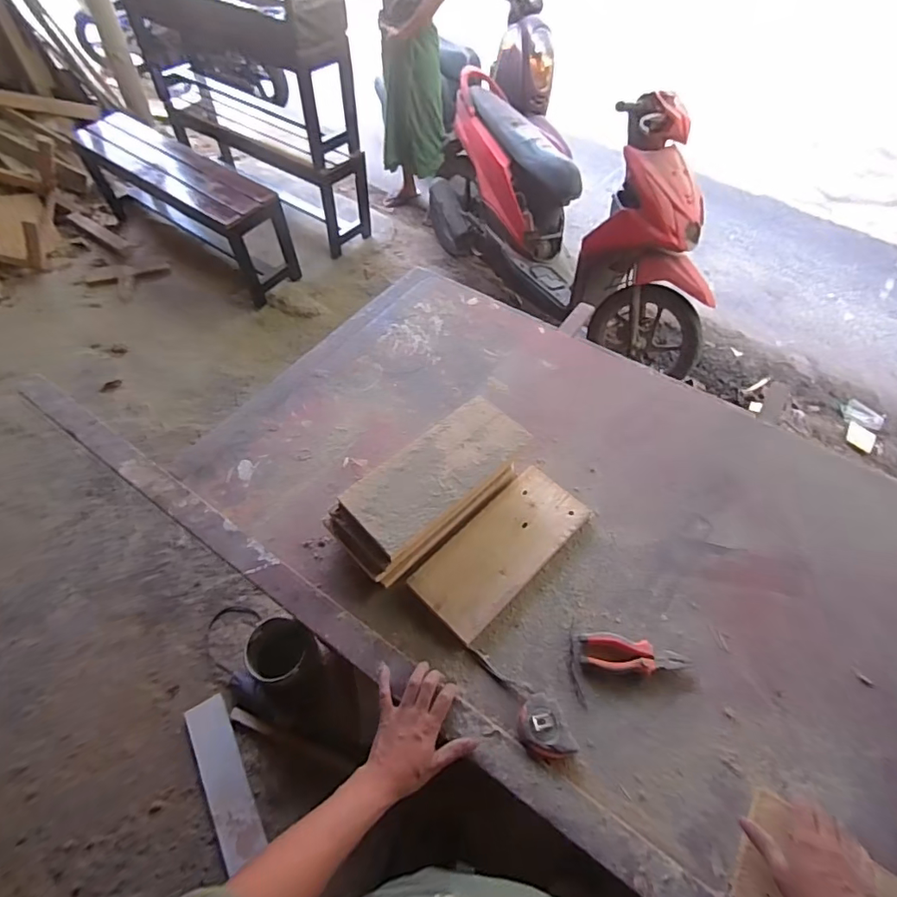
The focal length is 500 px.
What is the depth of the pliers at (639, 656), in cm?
75.6
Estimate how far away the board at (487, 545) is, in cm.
86.0
